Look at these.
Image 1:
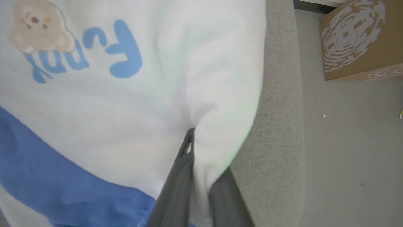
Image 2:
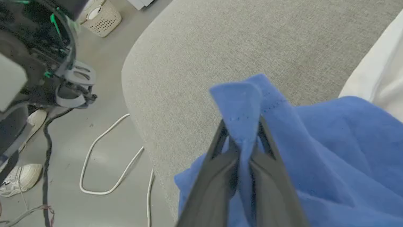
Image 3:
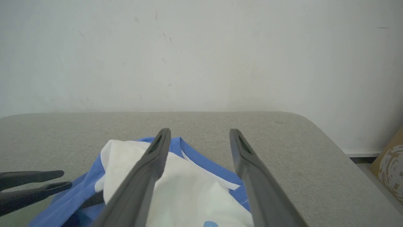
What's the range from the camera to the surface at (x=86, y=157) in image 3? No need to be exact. I'd say 294 mm.
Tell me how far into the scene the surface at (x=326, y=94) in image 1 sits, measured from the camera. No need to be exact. Estimated at 552 mm.
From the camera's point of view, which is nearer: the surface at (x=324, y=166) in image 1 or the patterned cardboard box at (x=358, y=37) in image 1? The closer one is the patterned cardboard box at (x=358, y=37) in image 1.
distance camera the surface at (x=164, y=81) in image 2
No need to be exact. Around 318 mm.
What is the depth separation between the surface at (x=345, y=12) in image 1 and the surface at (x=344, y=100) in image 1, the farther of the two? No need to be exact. It's 89 mm farther away.
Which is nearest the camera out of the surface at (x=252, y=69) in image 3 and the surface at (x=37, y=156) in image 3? The surface at (x=37, y=156) in image 3, by the look of it.
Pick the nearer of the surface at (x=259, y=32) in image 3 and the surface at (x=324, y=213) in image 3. It's the surface at (x=324, y=213) in image 3.
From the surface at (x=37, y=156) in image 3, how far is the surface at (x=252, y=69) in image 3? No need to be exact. Roughly 597 mm in a straight line.
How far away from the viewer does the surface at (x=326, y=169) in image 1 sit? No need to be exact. Its depth is about 535 mm.
